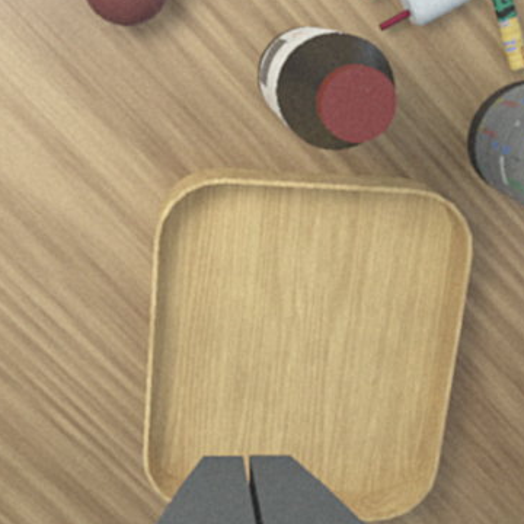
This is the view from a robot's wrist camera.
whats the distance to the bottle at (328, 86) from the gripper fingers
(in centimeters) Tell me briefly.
23.9 cm.
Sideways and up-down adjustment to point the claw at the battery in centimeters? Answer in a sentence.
Jog 17.4 cm right and 5.6 cm up.
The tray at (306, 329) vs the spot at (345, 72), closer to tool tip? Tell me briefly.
The nearer one: the spot at (345, 72).
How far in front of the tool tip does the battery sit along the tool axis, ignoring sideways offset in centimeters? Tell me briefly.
About 38.1 cm.
